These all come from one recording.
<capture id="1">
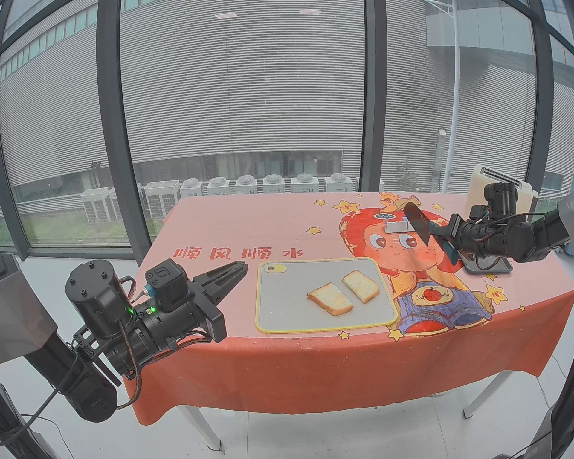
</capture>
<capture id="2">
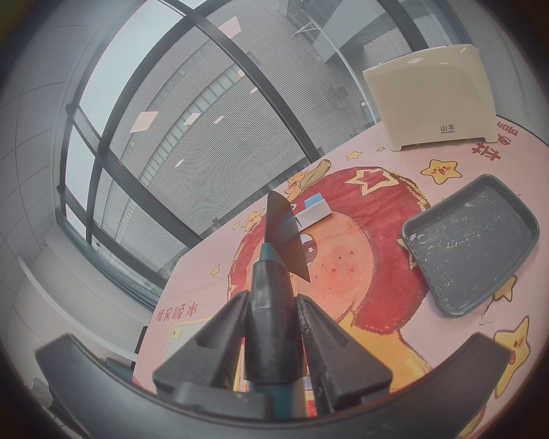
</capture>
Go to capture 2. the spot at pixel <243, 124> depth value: 97.7 cm
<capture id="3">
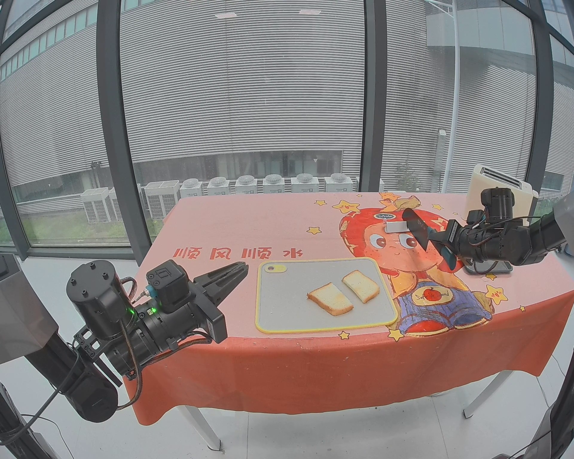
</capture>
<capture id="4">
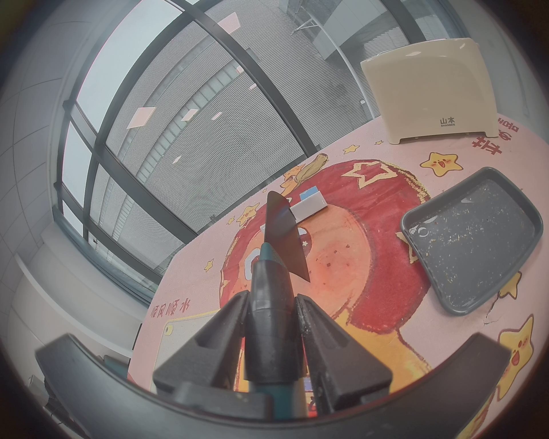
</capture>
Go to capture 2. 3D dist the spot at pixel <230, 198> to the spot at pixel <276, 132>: 70.7 cm
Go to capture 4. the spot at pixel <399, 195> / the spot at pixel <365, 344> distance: 16.6 cm
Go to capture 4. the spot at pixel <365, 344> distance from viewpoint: 8.2 cm
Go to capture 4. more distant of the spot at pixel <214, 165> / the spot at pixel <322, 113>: the spot at pixel <214, 165>
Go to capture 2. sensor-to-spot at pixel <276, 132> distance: 101.3 cm
